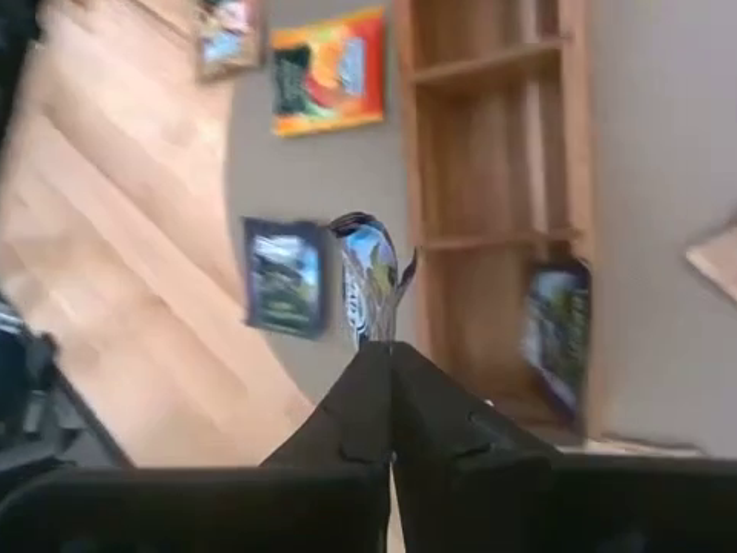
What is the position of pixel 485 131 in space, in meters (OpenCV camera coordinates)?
(0.059, -0.073, 0.255)

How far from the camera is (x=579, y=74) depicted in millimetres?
198

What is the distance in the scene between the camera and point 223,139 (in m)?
0.35

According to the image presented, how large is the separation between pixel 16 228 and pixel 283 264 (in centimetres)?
34.9

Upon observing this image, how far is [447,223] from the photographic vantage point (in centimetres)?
26.2

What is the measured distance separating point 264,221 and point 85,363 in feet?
0.84

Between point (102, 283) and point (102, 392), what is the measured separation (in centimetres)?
10.0

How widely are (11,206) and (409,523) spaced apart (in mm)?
560

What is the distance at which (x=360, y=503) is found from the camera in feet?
0.11

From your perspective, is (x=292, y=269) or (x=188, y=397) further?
(x=188, y=397)

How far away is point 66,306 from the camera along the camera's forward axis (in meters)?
0.45

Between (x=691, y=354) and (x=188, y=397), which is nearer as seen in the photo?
(x=691, y=354)

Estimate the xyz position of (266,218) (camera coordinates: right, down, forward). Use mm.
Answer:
(-70, -39, 334)

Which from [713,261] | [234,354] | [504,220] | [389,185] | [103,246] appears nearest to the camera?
[713,261]

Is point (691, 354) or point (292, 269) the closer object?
point (691, 354)

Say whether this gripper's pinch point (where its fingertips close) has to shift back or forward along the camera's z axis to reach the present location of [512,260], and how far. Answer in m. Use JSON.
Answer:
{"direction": "forward", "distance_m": 0.143}

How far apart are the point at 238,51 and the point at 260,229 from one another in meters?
0.12

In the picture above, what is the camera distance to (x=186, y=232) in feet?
1.22

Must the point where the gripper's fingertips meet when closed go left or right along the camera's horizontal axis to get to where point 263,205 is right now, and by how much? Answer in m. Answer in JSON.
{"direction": "left", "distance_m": 0.075}

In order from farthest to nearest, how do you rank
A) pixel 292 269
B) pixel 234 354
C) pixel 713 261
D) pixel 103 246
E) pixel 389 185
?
pixel 103 246 > pixel 234 354 > pixel 292 269 > pixel 389 185 > pixel 713 261

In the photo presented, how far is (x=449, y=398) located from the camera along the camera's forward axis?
0.254 feet

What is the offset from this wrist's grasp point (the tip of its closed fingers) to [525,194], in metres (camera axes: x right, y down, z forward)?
(0.072, -0.059, 0.138)

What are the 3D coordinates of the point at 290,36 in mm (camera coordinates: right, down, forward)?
(-49, -152, 312)

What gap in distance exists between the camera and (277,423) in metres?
0.34

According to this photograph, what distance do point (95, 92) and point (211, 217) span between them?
6.78 inches

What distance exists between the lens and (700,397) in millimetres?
227

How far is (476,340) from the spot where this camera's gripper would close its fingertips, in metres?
0.16
